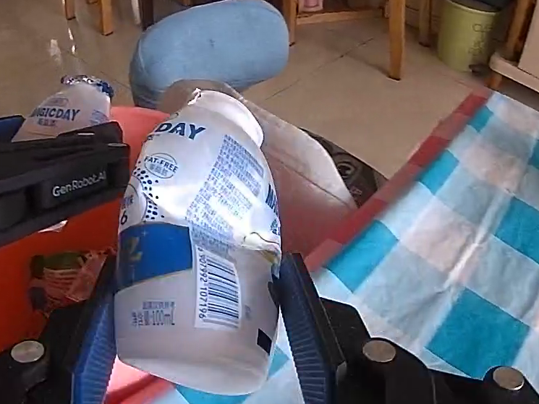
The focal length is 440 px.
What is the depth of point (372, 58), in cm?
142.9
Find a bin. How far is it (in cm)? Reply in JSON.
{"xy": [465, 21], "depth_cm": 123.2}
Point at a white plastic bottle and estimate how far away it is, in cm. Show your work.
Pixel: (84, 99)
Edge pixels: (29, 115), (113, 91)
Size in pixels = √((113 − 29)² + (115 − 91)²) = 87 px
True size ≈ 4.8 cm
Distance from the camera = focal length × true size ÷ size in pixels = 440 × 4.8 ÷ 87 = 24.3 cm
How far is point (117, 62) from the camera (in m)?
1.516
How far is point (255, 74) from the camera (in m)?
0.636
